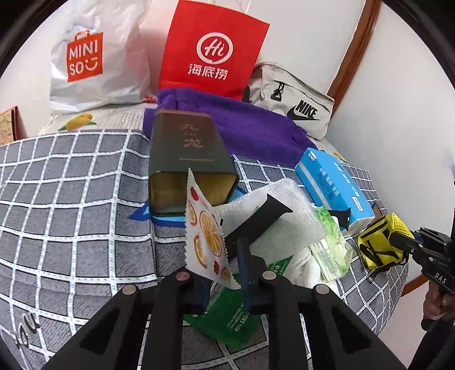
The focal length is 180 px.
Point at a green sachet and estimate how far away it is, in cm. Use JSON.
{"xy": [230, 319], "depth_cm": 11.1}
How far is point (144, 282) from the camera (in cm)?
11.8
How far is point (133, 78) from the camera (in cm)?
26.4
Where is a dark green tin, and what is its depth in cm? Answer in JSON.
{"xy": [188, 159], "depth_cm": 14.3}
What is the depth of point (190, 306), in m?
0.063
